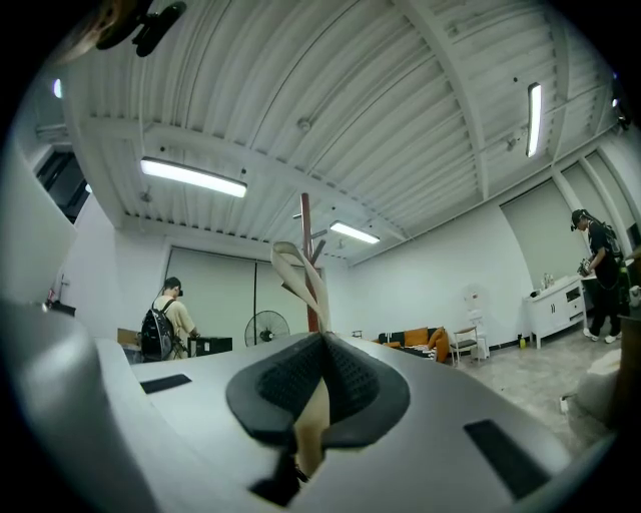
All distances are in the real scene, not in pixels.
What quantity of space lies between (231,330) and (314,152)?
12.965ft

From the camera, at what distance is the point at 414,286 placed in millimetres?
3711

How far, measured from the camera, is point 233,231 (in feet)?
10.58

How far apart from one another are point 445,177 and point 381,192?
1329mm

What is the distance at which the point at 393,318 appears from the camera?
407.9 centimetres

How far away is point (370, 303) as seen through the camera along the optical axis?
4809mm

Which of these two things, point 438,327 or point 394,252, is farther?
point 394,252

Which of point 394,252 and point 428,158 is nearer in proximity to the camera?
point 428,158

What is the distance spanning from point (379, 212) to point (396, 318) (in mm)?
3050

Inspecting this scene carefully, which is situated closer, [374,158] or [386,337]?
[374,158]

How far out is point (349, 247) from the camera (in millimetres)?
4733

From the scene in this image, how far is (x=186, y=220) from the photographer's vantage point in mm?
2542

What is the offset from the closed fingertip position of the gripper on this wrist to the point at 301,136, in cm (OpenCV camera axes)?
(-23.2, -151.5, 146.6)

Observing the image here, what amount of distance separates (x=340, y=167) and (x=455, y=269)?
3414 millimetres

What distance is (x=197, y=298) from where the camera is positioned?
2.82m

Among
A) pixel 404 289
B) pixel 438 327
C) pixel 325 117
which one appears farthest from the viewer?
pixel 404 289

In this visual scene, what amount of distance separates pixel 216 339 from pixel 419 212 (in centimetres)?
477.6

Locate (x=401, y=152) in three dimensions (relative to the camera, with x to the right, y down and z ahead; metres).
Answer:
(1.173, -1.517, 1.828)

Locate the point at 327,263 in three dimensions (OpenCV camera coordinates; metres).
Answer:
(0.190, 0.253, 5.178)

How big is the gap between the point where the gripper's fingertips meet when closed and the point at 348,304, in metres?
5.47

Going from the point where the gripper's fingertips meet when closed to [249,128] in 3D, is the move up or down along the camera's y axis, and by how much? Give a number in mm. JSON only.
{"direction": "up", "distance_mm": 1533}

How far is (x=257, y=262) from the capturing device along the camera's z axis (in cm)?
395.4

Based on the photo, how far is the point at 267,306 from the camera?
3.78 metres

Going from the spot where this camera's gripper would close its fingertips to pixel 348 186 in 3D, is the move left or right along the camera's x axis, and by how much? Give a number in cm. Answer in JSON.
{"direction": "right", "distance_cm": 45.7}

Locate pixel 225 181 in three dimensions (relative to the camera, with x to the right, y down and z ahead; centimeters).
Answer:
(-115.9, -89.6, 155.2)

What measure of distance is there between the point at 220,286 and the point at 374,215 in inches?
151.74

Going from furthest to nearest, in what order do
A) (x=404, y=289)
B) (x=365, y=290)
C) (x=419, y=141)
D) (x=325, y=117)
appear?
1. (x=365, y=290)
2. (x=404, y=289)
3. (x=419, y=141)
4. (x=325, y=117)
